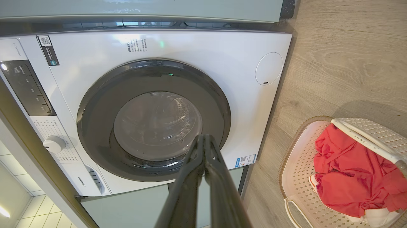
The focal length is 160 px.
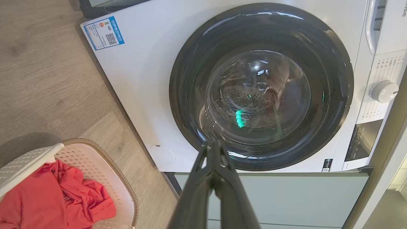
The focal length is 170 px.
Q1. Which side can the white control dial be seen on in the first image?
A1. left

